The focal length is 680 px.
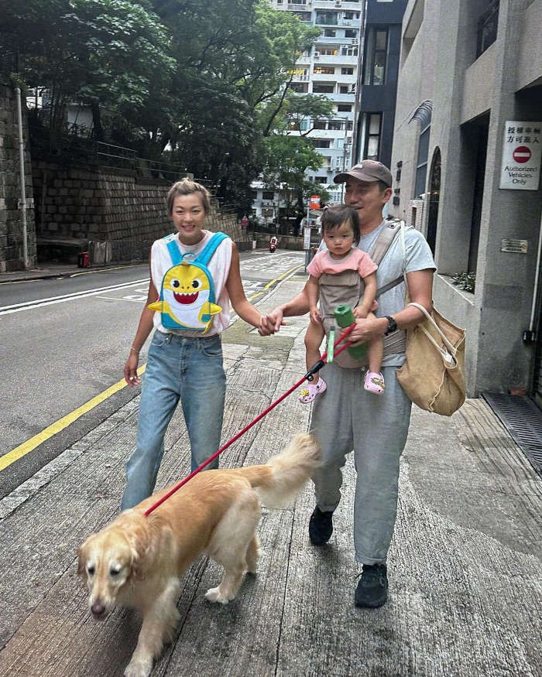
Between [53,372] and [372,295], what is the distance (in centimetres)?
609

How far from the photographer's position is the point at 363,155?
33.4 metres

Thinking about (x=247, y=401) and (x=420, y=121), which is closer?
(x=247, y=401)

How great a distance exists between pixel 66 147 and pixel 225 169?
2272 cm

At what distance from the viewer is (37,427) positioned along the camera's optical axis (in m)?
6.12

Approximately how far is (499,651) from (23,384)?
6152 millimetres

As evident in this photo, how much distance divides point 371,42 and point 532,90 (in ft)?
85.1

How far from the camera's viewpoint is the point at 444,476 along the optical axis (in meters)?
4.93

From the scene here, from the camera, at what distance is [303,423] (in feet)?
20.0

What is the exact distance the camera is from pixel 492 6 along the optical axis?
9227mm

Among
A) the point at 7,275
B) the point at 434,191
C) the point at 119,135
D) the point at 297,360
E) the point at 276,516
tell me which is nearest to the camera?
the point at 276,516

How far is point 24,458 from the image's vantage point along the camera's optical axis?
5242mm

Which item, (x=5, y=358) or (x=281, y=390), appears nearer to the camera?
(x=281, y=390)

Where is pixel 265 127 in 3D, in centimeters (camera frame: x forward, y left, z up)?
(5697, 42, 1766)

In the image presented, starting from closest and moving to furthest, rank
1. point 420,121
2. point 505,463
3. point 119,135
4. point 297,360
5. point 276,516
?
point 276,516 < point 505,463 < point 297,360 < point 420,121 < point 119,135

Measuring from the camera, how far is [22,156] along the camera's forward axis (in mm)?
22047

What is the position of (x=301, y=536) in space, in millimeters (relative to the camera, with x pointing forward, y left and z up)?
(3902, -175, -1134)

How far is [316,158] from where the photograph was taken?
61938 mm

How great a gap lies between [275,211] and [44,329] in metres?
65.9

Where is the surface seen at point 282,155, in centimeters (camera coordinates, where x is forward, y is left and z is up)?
(6072, -100, 1627)

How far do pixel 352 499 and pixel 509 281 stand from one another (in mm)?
3637

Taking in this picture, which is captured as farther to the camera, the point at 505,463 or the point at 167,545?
the point at 505,463

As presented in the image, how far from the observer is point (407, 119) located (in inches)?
763
